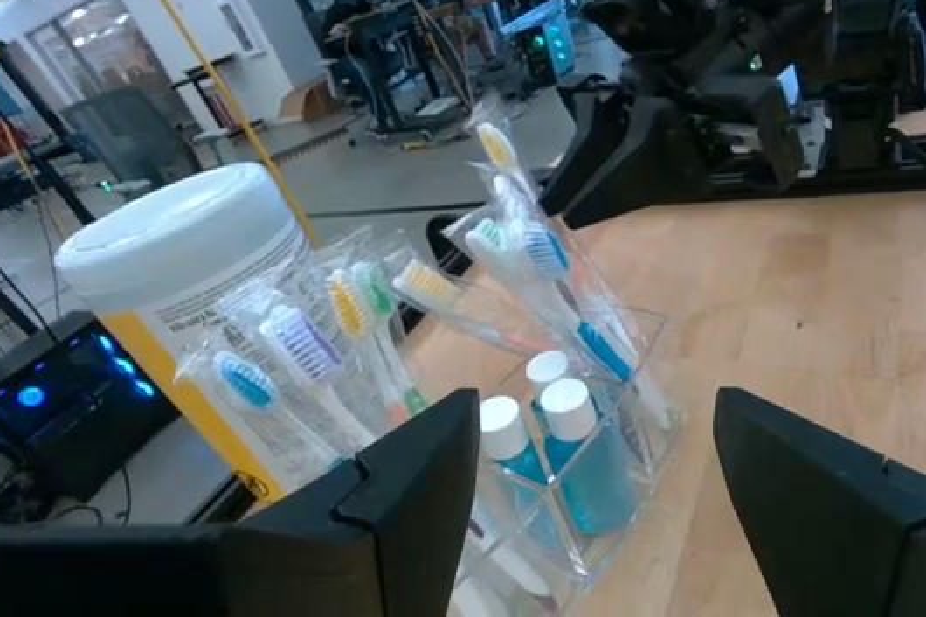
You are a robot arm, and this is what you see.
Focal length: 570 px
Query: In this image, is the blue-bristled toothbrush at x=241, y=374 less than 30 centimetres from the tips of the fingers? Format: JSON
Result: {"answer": true}
